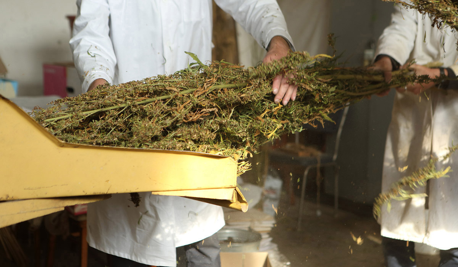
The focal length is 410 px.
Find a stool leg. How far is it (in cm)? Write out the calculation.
Position in the image: (302, 197)
Endpoints: (297, 230), (307, 166)
Size in the image = √((307 - 297)² + (230 - 166)²) = 65 px
Real size ≈ 38.0 cm
Depth = focal length × real size / size in the image = 410 × 38.0 / 65 = 239.7 cm
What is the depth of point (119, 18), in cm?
246.2
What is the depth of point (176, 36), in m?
2.543
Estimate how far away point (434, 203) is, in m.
2.266
